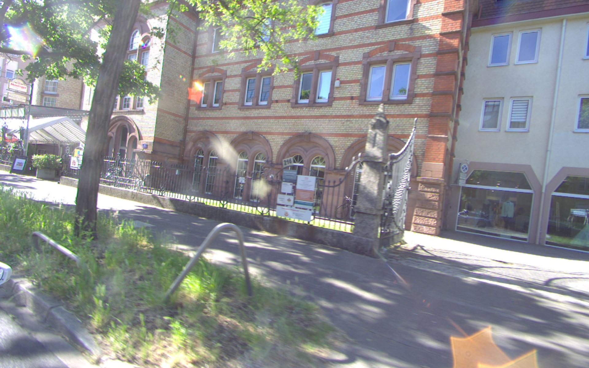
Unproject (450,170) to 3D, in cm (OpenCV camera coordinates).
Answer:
(743, -100, 1452)

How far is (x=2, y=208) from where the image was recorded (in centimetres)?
664

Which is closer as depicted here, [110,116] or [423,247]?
[110,116]

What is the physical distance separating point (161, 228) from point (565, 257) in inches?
506

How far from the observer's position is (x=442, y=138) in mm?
11095

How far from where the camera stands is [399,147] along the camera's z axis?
12.0 metres

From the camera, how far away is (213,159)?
703 inches

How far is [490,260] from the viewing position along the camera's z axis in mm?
7844

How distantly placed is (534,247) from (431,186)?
213 inches

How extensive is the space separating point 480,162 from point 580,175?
12.0ft

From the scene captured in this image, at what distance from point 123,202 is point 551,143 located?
17679 millimetres

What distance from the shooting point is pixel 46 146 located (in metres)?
25.4

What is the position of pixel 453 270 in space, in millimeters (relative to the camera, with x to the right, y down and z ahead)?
(3102, 1471, 5956)

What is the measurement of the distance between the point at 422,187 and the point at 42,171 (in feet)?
59.1

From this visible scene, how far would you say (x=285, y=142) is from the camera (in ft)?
48.6

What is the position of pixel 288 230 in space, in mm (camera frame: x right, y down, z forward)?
(-173, 895, 7404)

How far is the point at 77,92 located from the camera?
25830 mm

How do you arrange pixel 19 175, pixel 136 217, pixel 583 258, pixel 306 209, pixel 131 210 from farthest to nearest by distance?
pixel 19 175 → pixel 583 258 → pixel 131 210 → pixel 136 217 → pixel 306 209

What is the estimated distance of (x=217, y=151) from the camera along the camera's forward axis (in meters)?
17.4

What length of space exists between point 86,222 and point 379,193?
5278 millimetres

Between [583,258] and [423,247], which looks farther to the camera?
[583,258]

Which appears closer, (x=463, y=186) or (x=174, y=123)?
(x=463, y=186)

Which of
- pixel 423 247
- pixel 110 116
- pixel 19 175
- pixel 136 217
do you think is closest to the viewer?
pixel 110 116
